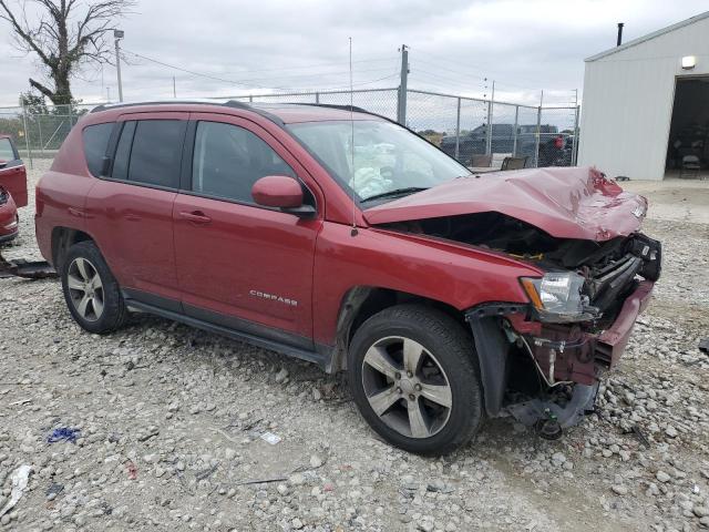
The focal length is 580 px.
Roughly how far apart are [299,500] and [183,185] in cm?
216

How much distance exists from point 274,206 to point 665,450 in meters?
2.48

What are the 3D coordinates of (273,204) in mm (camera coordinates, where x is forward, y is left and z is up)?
(3096, 434, 328)

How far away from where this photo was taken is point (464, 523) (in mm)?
2605

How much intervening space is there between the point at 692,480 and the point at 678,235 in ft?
22.2

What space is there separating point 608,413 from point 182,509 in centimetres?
245

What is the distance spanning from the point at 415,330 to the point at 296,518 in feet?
3.38

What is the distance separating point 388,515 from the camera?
105 inches

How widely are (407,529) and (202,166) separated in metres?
2.51

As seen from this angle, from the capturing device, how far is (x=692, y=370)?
4031 mm

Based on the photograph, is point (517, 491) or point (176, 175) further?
point (176, 175)

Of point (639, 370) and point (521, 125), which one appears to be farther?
point (521, 125)

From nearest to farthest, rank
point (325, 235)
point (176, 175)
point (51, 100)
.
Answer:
point (325, 235) → point (176, 175) → point (51, 100)

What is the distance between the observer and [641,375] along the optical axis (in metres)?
3.94

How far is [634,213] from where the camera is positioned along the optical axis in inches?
127

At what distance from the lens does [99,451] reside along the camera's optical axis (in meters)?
3.15

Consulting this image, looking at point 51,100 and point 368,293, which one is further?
point 51,100

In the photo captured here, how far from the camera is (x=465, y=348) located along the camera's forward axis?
111 inches

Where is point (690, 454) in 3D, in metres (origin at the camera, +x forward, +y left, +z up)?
(3.07, -1.78, -1.00)

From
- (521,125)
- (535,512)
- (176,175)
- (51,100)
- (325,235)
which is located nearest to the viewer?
(535,512)

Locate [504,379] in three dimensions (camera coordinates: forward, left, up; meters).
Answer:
(2.79, -0.72, -0.55)

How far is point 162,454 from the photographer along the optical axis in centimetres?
311

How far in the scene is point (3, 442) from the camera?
10.7 ft
